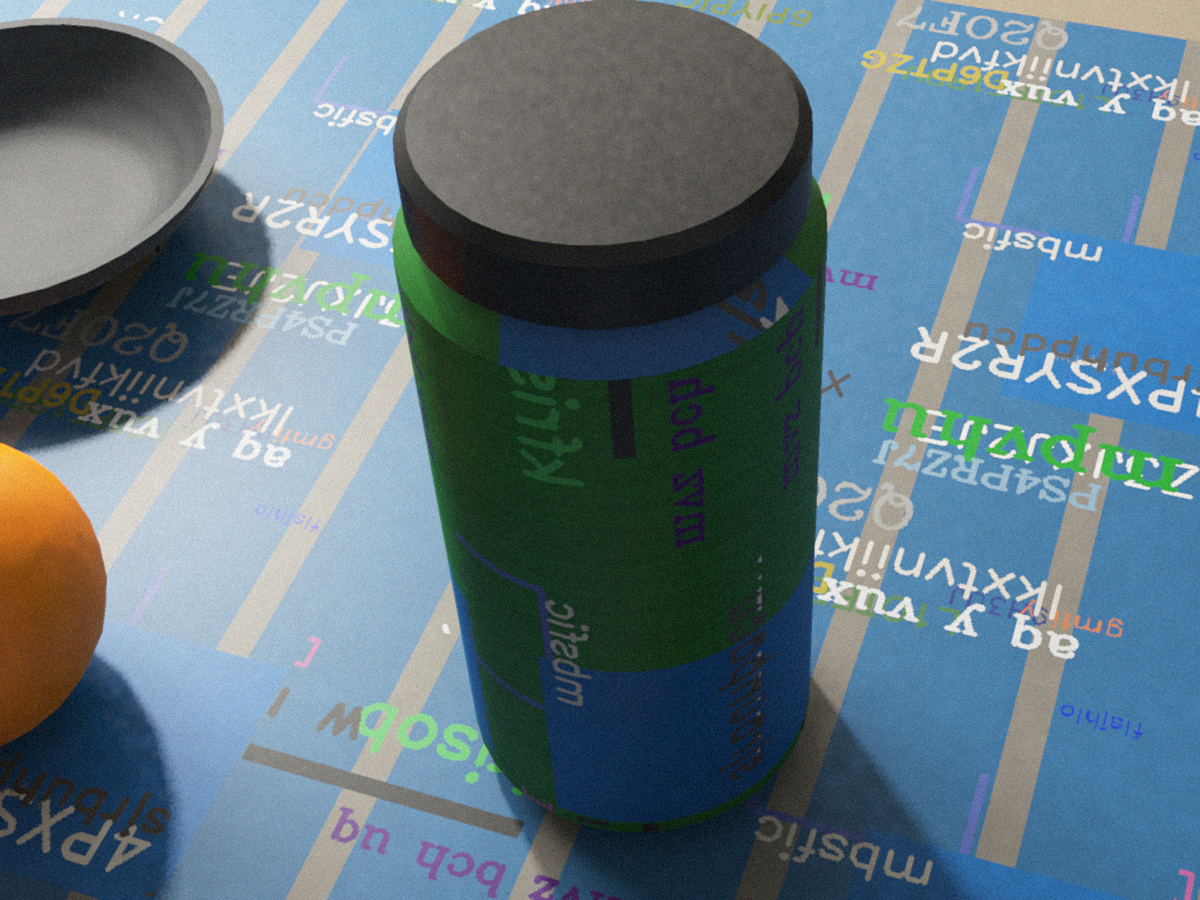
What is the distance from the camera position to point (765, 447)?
0.280m

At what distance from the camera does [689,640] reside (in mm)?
303

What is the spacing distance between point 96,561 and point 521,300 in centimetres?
14.0

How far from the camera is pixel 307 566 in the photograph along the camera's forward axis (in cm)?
39.6

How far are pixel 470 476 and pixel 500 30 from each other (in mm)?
65

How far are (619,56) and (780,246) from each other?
0.038m

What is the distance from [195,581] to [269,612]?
1.8 cm

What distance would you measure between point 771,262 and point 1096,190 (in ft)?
0.741

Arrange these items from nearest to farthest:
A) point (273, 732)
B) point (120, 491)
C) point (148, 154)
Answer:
point (273, 732)
point (120, 491)
point (148, 154)

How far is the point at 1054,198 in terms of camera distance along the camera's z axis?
1.507 ft

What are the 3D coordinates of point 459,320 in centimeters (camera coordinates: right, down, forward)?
(-1.9, -1.8, 26.4)

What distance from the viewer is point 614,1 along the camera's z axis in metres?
0.282

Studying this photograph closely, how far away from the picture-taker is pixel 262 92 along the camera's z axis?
19.90 inches

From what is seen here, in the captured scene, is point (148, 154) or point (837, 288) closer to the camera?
point (837, 288)

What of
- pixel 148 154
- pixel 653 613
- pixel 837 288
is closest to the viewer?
pixel 653 613

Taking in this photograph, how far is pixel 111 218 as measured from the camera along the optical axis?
0.468 metres

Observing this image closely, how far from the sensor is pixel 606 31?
27.7 cm

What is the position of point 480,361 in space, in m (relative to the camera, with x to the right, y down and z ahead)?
(-0.016, -0.012, 0.263)

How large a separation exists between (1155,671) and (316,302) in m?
0.206

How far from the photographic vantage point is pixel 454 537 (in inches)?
12.07

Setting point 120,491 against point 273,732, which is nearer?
point 273,732

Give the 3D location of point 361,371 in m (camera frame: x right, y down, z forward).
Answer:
(-0.054, -0.018, 0.433)

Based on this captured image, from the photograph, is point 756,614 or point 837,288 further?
point 837,288
